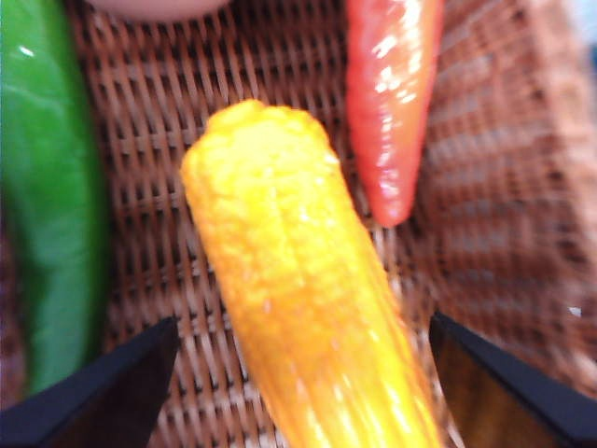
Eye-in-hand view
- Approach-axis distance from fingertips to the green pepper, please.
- 0.015m
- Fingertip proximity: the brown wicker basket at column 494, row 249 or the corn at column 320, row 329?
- The corn
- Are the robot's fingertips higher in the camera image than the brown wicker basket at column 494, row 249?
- No
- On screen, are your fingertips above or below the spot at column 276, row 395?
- Above
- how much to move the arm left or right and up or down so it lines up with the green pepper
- 0.075m left / 0.034m up
